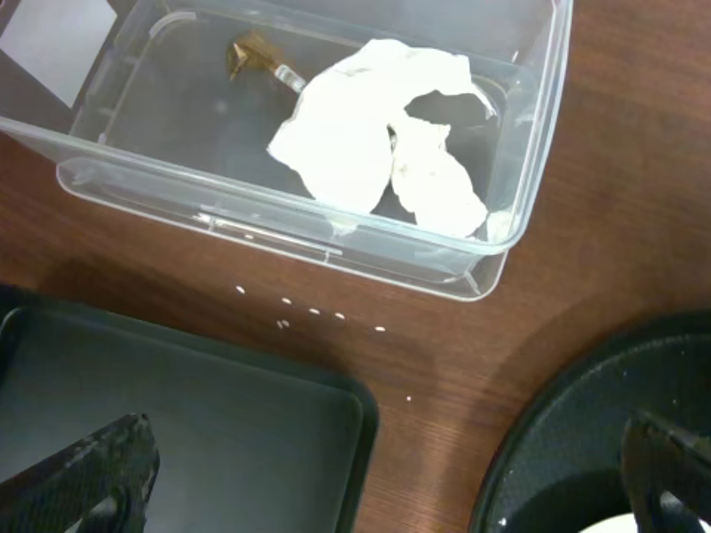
To grasp the shallow black tray at [37, 364], the jaws have to slide left.
The estimated depth of the shallow black tray at [37, 364] from the camera is 31 cm.
